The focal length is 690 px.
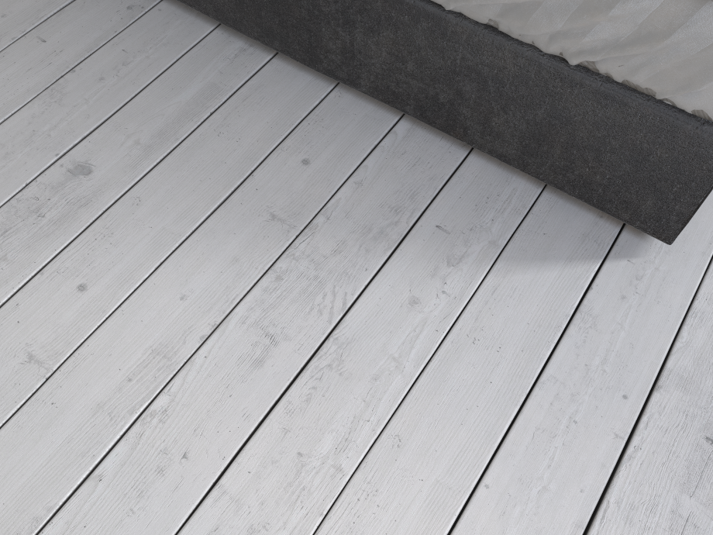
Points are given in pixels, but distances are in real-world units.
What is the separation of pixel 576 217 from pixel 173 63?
3.18ft

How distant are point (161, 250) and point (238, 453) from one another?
426 mm

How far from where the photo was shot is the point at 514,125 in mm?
1308

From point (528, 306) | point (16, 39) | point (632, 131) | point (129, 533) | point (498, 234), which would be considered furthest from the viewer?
point (16, 39)

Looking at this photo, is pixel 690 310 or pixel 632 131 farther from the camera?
pixel 690 310

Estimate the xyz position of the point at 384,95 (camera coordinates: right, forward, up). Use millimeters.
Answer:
(59, 1459, 366)

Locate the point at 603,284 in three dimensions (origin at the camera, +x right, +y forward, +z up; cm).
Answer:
(47, 130, -3)

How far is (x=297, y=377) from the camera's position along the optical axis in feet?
3.88

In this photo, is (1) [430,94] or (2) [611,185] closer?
(2) [611,185]

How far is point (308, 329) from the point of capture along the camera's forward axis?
124 cm

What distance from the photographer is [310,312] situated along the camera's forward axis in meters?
1.25

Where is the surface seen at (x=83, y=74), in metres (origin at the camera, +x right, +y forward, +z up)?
(-0.62, 1.56, 0.44)

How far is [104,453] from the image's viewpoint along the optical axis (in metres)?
1.11

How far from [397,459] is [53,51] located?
1.22 meters

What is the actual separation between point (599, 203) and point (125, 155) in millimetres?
965

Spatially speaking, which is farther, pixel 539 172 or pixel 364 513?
pixel 539 172

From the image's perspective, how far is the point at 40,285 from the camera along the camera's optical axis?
1.27 metres

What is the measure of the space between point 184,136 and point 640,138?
908 millimetres

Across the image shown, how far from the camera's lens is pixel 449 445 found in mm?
1129

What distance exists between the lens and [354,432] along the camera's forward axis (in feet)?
3.73

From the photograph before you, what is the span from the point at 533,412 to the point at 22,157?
113 cm

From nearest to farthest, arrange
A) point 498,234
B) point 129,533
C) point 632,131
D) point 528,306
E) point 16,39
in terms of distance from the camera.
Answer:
point 129,533, point 632,131, point 528,306, point 498,234, point 16,39

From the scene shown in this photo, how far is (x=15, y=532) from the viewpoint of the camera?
105 centimetres
